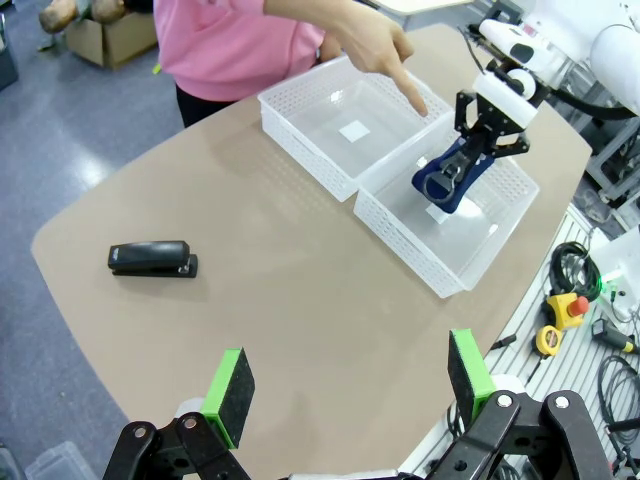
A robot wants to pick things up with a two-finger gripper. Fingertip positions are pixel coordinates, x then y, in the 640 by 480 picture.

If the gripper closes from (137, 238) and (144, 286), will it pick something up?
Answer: Yes

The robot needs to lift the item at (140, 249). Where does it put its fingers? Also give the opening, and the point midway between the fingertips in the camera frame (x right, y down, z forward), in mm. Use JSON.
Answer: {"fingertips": [[145, 288], [152, 235]], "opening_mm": 75, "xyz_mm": [-226, 20, 438]}

